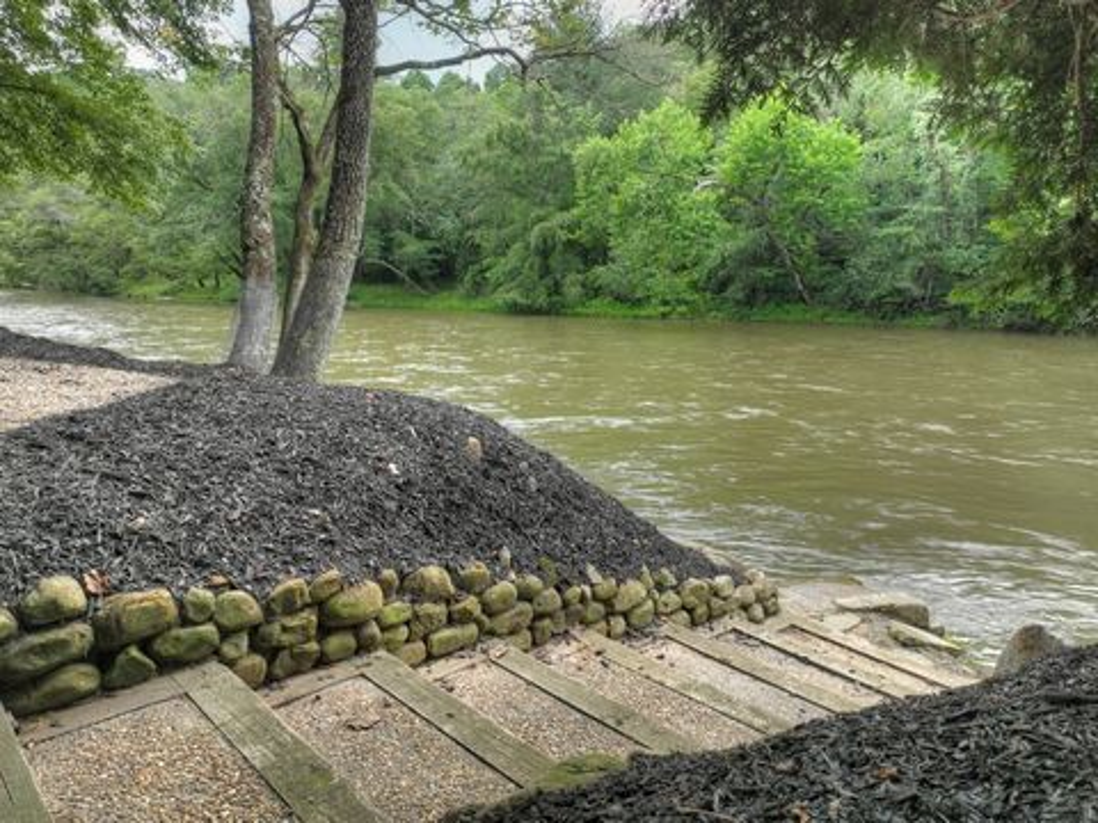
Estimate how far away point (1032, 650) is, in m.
4.625
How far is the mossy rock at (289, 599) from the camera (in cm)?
360.0
